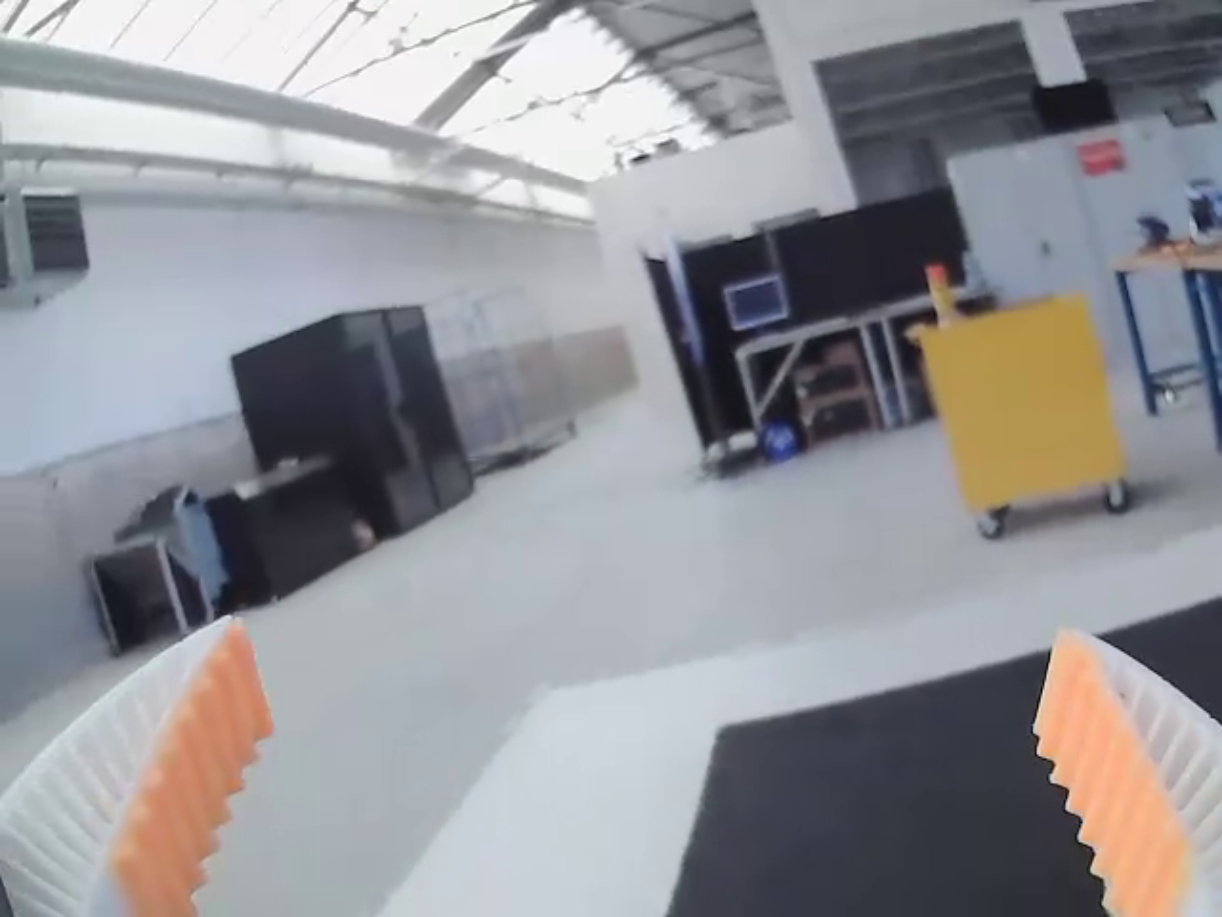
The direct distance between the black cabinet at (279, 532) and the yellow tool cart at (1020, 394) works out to 176.2 in.
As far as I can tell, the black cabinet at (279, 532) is 244.9 in from the camera.
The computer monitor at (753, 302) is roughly 15.5 in across.
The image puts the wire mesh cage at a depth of 353.7 in.
